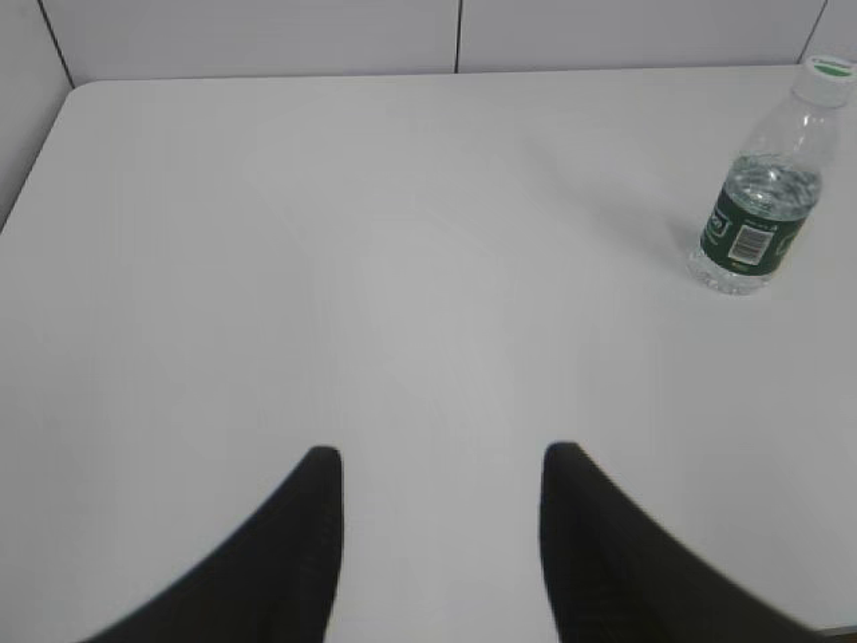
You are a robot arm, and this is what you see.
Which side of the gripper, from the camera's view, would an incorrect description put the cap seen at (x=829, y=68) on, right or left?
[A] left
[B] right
A
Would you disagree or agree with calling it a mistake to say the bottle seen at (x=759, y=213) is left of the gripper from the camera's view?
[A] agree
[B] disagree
A
